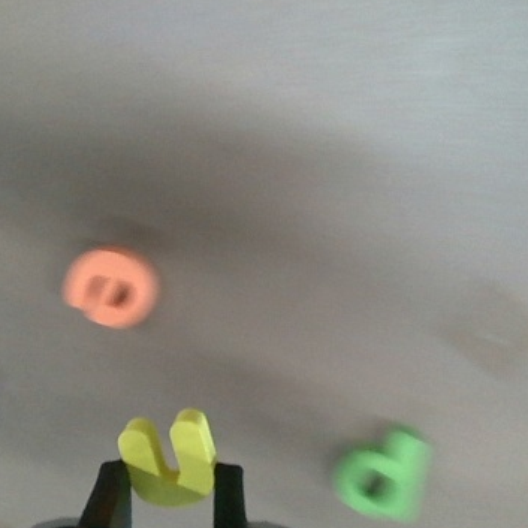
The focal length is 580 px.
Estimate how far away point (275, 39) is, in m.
0.163
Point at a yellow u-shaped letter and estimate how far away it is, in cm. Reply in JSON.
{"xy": [171, 486], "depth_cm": 14.9}
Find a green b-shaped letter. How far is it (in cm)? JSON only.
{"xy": [385, 471], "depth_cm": 19.2}
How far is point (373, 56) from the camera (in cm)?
16.2
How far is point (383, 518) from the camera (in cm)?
20.7
